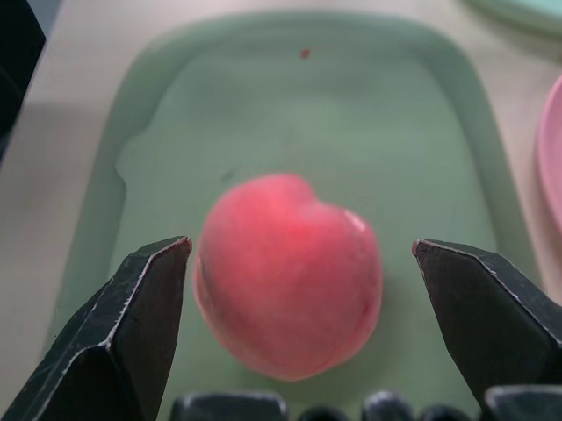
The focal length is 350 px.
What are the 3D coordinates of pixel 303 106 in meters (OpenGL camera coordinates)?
(0.014, 0.056, -0.187)

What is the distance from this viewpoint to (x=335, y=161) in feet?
0.567

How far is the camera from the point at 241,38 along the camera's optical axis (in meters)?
0.209

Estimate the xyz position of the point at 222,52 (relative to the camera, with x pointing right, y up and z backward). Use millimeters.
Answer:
(-32, 94, -205)

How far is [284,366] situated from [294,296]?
0.022 meters

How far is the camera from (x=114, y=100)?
7.76 inches

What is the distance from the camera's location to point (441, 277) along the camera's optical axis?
0.088 meters

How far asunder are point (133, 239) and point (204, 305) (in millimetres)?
68

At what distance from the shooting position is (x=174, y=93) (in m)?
0.194

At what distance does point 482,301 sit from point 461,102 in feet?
0.494

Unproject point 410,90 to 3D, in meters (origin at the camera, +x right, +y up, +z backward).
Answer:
(0.074, 0.066, -0.190)

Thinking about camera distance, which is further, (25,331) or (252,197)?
(25,331)

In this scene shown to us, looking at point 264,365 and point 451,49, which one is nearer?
point 264,365

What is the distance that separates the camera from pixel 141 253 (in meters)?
0.078

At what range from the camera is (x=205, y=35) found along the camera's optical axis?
211mm

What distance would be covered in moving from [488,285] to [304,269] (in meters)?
0.043

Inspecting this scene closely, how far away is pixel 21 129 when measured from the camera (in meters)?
0.190

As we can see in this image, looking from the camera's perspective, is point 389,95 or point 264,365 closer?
point 264,365

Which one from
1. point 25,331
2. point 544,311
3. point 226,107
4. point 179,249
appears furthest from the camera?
point 226,107

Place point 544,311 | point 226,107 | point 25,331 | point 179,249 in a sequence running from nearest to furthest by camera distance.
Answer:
point 544,311 → point 179,249 → point 25,331 → point 226,107

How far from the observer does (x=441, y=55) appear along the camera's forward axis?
0.199m

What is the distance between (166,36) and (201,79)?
4.4cm

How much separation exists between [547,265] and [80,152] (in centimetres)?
23.2
